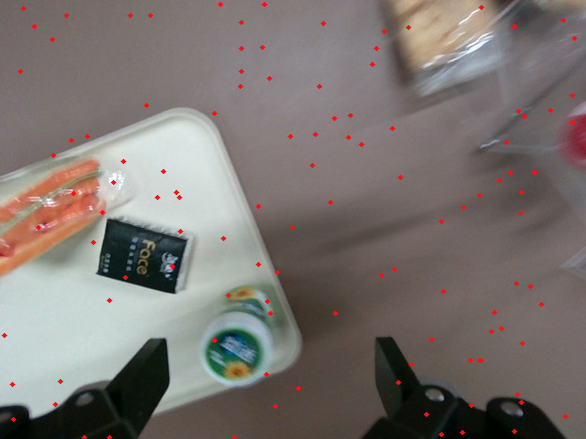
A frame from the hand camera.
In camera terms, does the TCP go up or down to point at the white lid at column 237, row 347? down
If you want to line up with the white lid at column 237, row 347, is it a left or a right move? left
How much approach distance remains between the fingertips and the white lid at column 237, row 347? 8.7 centimetres
